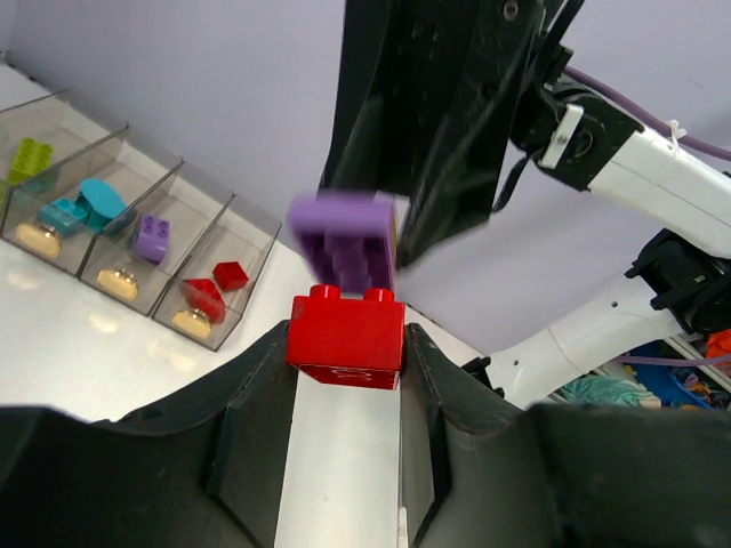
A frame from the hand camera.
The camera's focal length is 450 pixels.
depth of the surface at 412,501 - 3.9 in
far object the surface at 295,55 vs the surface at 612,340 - the surface at 295,55
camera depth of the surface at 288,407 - 5.2 in
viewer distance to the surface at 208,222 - 25.2 in
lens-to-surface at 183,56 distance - 25.0 in
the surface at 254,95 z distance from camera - 25.8 in
